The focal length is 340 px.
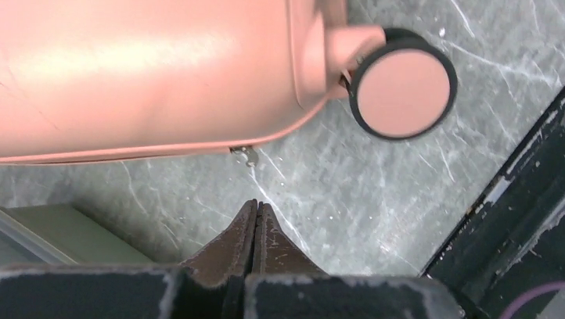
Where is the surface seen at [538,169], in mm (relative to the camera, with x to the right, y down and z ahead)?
(271, 11, 362)

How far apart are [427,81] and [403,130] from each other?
2.7 centimetres

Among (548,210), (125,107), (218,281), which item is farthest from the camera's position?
(548,210)

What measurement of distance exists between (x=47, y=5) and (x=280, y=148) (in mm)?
267

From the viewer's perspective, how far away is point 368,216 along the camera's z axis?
0.386 m

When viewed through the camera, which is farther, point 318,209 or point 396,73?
point 318,209

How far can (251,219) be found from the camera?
0.386 feet

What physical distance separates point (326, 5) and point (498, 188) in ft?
1.001

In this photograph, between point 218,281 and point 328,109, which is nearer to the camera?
point 218,281

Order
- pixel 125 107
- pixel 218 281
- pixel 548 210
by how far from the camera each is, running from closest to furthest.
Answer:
pixel 218 281, pixel 125 107, pixel 548 210

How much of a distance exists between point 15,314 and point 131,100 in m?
0.154

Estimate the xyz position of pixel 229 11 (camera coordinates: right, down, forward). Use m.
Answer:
(-0.025, -0.069, 0.158)

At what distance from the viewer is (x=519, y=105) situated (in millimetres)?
362

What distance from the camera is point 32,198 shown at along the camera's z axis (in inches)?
17.10

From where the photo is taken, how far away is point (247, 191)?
40.1 cm

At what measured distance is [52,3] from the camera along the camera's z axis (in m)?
0.156

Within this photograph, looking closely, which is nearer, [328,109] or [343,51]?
[343,51]

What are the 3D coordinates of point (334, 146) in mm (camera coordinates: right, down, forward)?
(59, -14, 386)

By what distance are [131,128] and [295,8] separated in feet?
0.341

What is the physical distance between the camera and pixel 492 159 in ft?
1.207

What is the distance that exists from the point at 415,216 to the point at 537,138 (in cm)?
14.8

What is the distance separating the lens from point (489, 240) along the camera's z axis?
0.371 meters

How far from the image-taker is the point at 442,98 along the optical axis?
0.177 meters
